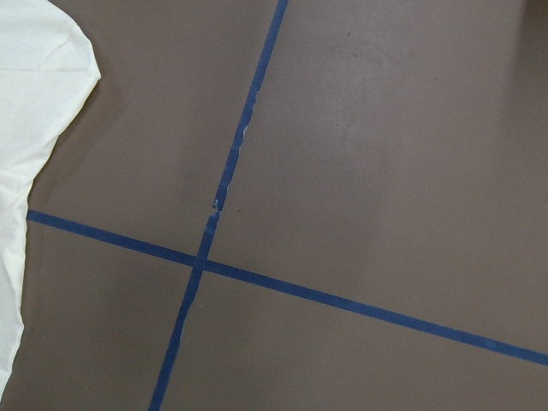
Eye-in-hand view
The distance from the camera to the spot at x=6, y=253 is 35.7 centimetres.
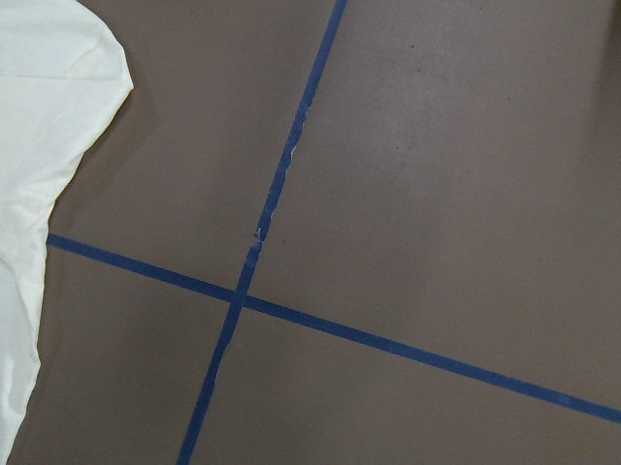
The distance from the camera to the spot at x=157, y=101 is 39.8 centimetres.
